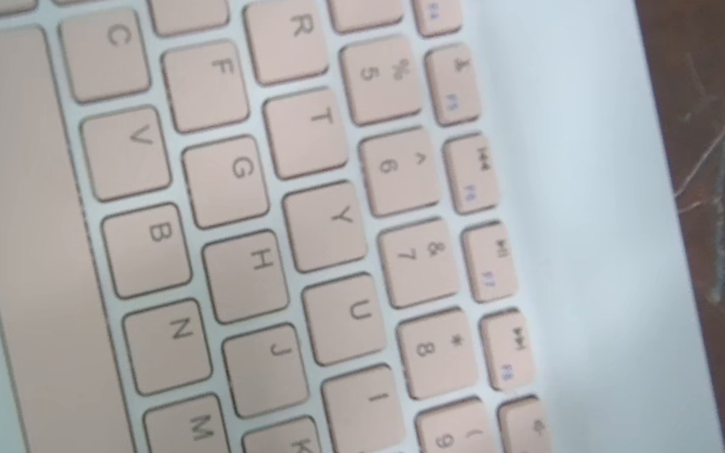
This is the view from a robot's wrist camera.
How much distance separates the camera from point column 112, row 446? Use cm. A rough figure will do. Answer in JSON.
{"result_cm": 9}

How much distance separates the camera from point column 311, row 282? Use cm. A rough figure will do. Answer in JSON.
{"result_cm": 11}

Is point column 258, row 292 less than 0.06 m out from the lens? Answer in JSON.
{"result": false}

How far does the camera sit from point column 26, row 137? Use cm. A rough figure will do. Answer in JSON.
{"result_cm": 9}

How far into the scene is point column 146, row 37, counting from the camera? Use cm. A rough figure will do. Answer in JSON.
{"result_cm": 10}

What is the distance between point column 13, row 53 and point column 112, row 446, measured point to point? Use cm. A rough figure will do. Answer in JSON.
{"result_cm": 7}

